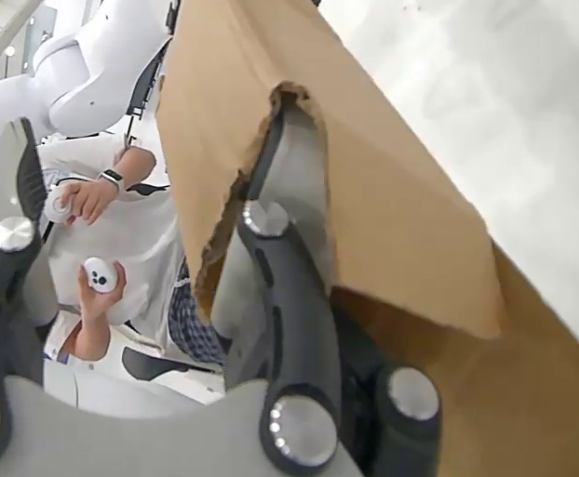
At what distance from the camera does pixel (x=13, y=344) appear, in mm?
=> 70 mm
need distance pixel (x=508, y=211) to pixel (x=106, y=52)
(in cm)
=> 34.4 cm
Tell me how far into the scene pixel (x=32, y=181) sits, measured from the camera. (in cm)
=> 9.8 cm
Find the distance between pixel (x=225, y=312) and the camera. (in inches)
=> 3.8 in
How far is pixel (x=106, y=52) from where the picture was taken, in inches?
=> 14.8 in
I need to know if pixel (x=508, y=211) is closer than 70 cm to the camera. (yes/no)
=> yes
